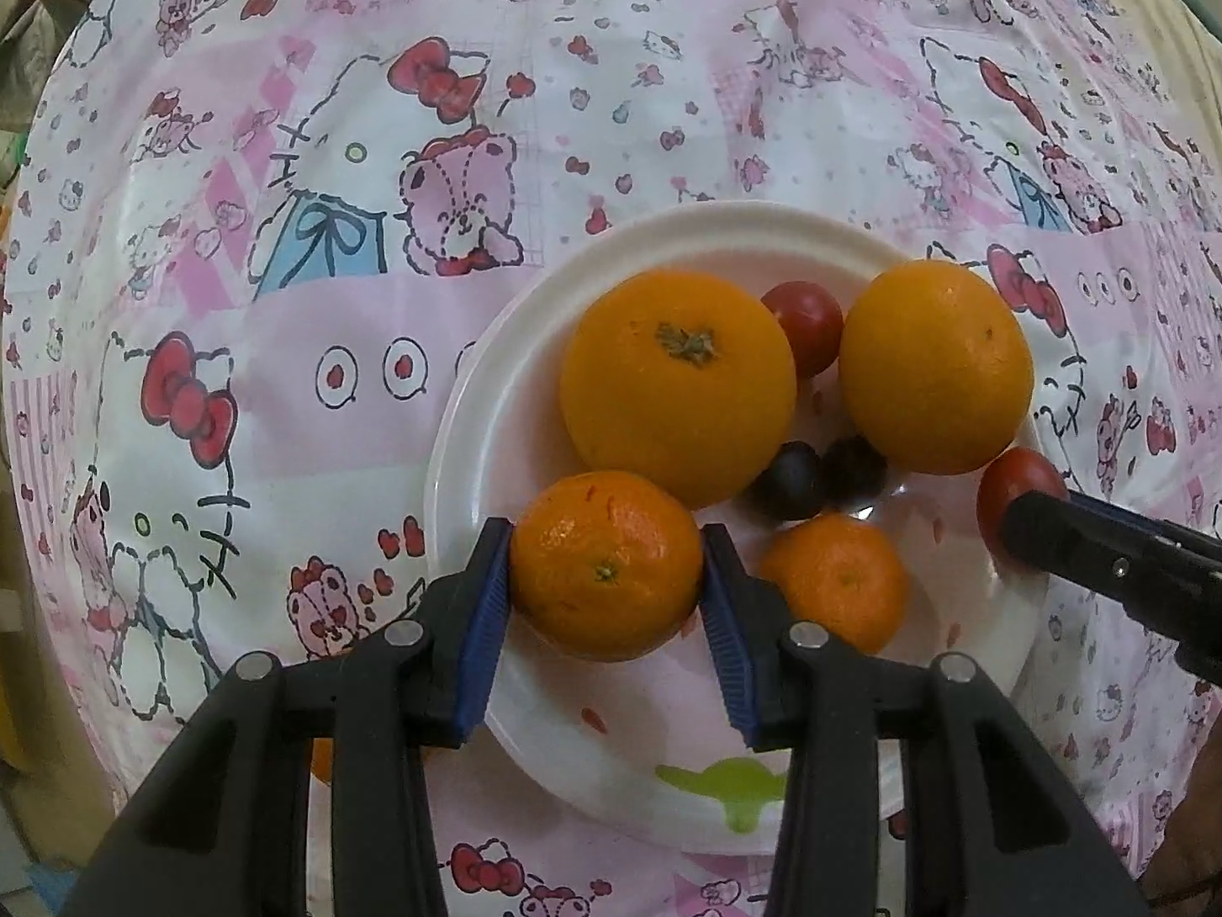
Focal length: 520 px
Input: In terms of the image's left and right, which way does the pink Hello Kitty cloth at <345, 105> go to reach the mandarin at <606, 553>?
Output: right
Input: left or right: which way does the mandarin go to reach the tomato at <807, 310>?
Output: right
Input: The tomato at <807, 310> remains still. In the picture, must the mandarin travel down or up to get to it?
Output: up
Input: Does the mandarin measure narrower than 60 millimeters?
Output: yes
